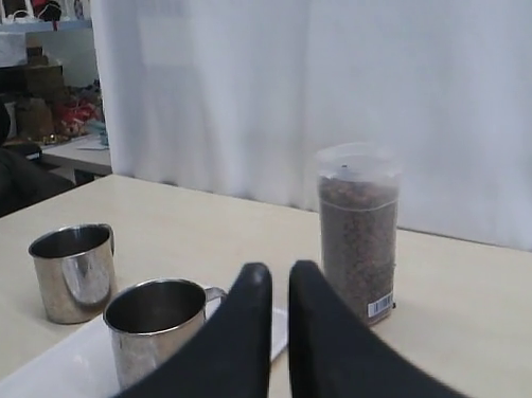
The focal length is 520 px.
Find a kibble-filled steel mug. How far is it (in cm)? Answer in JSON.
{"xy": [74, 254], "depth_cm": 57.6}
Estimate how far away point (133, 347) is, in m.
0.395
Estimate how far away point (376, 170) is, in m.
0.465
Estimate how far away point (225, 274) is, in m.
0.637
